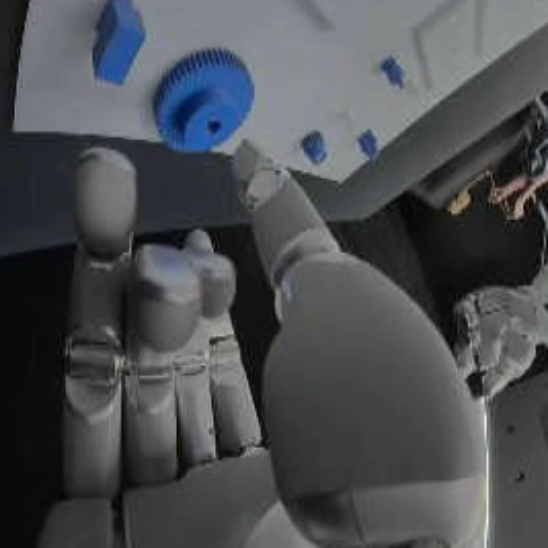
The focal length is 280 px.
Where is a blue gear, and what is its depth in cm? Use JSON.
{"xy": [204, 99], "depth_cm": 12.8}
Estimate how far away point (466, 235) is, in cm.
222.6
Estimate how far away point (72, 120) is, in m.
0.113
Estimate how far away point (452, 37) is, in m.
0.164
